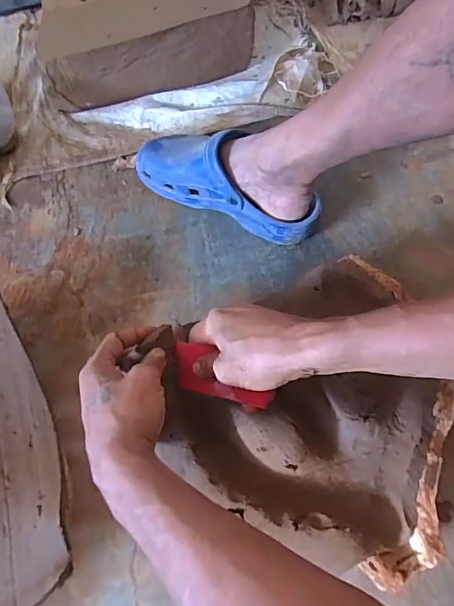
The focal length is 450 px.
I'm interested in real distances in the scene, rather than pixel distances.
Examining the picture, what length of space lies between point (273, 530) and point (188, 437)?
105 millimetres

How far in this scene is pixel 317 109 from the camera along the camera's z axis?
1.434 feet

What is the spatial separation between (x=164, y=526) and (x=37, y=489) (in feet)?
0.671

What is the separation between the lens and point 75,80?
0.651 meters

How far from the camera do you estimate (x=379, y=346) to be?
0.335 metres

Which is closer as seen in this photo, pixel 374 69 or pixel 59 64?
pixel 374 69

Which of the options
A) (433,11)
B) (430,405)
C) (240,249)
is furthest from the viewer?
(240,249)

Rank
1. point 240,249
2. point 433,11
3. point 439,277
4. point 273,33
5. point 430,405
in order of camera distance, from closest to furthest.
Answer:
1. point 433,11
2. point 430,405
3. point 439,277
4. point 240,249
5. point 273,33

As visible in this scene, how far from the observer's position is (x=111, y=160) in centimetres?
67.4

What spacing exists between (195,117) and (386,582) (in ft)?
2.024

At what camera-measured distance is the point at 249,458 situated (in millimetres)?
442

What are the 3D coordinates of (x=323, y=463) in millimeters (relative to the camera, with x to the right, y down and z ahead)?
(90, 147, 440)

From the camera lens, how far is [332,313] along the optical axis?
1.636 feet

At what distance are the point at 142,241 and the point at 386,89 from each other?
36.5 cm

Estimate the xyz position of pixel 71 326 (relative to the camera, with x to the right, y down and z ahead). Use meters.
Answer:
(-0.192, 0.025, 0.566)

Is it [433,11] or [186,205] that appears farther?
[186,205]

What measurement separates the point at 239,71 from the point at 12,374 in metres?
0.565

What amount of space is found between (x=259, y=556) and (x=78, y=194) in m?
0.538

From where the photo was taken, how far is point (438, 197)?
1.939 ft

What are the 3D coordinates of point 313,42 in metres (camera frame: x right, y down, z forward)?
(0.150, -0.452, 0.731)

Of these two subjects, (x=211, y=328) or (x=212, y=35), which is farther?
(x=212, y=35)

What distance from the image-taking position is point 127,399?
36.1 centimetres

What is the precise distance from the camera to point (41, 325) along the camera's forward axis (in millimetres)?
575
